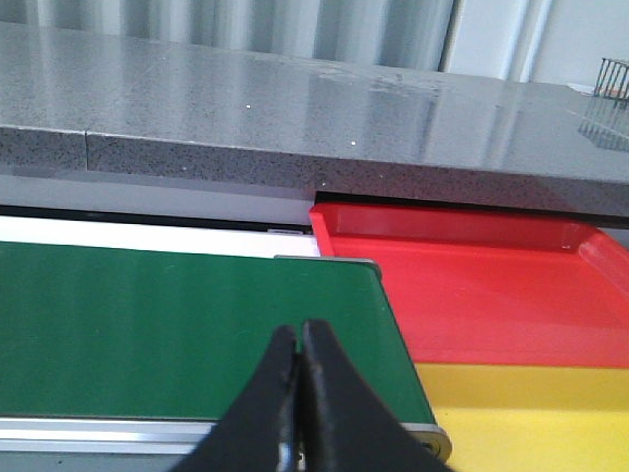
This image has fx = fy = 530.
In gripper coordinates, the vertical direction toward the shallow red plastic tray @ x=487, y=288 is down.
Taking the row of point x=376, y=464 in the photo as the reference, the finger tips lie above it.
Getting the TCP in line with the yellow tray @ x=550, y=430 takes 6 in to the right and 7 in down.
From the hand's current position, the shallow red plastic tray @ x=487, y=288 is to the right.
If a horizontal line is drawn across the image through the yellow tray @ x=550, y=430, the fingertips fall above it.
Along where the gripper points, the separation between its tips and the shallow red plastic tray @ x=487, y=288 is 14 in.
